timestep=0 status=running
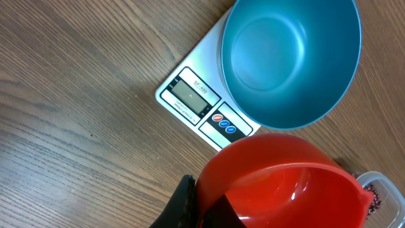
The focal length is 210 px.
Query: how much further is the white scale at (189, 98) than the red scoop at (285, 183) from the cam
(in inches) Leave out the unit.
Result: 7.4
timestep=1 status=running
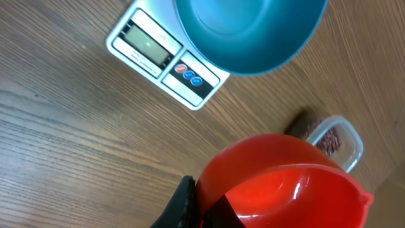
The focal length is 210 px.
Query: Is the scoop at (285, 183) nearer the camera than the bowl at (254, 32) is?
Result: Yes.
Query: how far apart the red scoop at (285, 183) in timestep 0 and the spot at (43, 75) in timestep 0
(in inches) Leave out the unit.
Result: 11.5
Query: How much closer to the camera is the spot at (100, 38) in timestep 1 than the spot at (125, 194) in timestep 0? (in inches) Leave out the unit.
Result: 2.6
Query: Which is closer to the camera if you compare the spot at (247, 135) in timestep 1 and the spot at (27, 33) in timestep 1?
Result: spot at (27, 33) in timestep 1
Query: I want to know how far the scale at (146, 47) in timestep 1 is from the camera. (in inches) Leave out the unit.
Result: 9.8
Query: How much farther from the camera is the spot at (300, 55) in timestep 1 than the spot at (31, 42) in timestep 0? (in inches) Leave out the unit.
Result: 4.8
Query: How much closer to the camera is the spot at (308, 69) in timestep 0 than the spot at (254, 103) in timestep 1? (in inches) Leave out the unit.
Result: 3.3
